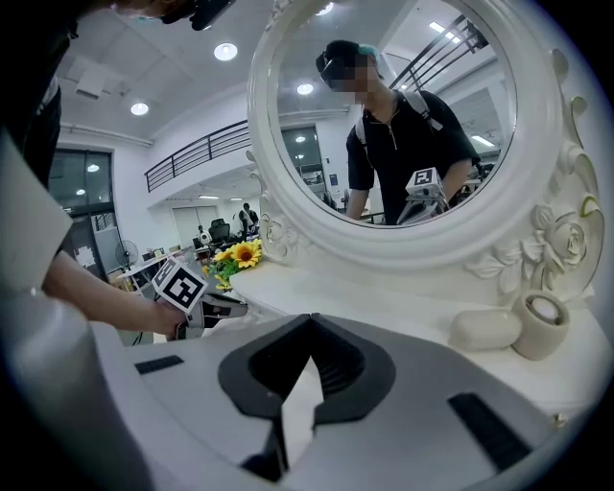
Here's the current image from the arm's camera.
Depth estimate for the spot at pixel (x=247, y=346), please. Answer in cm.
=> 6.1 centimetres
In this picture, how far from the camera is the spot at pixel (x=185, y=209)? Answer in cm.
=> 443.5 centimetres
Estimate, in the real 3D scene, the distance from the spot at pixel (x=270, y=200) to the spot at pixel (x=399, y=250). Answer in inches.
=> 11.2 inches
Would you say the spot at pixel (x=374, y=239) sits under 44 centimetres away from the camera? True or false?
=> true
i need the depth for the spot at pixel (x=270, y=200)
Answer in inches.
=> 12.9 inches
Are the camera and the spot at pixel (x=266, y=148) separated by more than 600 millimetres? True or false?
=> false
